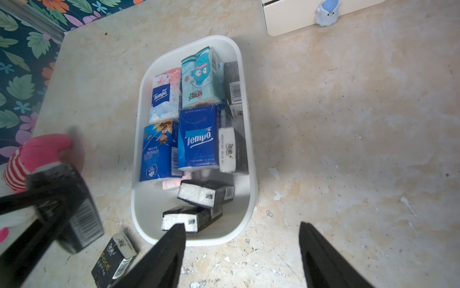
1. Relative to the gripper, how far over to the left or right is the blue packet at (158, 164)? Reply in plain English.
That's 9.7 centimetres to the left.
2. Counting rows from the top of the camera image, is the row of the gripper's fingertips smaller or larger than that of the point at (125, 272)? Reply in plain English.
The row number is smaller for the gripper's fingertips.
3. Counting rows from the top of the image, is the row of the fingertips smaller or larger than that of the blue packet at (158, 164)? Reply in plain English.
The row number is larger for the fingertips.
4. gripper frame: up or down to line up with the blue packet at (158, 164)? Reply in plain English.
You'd move down.
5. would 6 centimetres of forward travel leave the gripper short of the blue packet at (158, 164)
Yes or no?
yes
